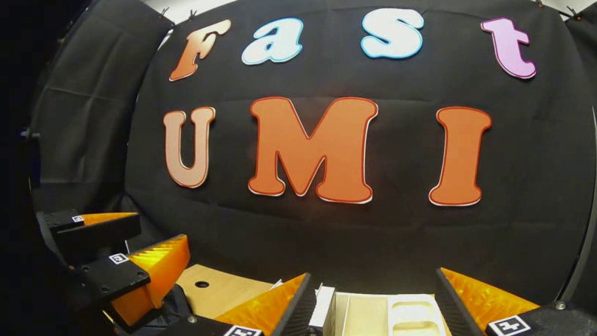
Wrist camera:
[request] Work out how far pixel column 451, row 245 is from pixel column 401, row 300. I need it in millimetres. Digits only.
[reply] 300
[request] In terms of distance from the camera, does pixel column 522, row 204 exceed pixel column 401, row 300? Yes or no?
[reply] yes
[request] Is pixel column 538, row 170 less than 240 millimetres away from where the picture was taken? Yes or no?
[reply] no
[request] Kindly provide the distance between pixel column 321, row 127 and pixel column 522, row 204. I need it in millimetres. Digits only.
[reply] 661
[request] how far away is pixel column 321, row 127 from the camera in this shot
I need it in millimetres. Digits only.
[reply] 621
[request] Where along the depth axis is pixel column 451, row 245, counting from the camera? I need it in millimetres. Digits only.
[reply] 554
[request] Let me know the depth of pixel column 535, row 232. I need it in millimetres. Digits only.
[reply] 442
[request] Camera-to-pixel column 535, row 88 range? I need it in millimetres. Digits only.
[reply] 405
